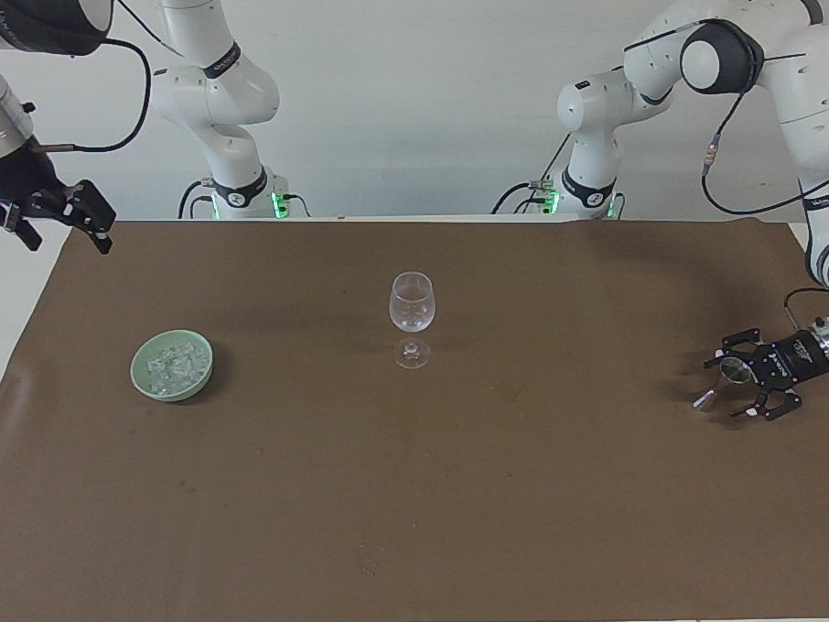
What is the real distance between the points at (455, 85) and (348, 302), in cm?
89.8
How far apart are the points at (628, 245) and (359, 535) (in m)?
0.815
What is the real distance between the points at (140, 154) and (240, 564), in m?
1.487
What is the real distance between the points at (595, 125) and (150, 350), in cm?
94.9
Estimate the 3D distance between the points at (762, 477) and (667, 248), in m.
0.509
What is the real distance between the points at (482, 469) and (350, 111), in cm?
122.6
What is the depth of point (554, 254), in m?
1.204
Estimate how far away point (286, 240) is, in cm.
120.9
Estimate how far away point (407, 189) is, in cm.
196.1
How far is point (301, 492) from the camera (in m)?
0.889
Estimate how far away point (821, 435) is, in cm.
96.7
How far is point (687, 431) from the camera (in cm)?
96.1
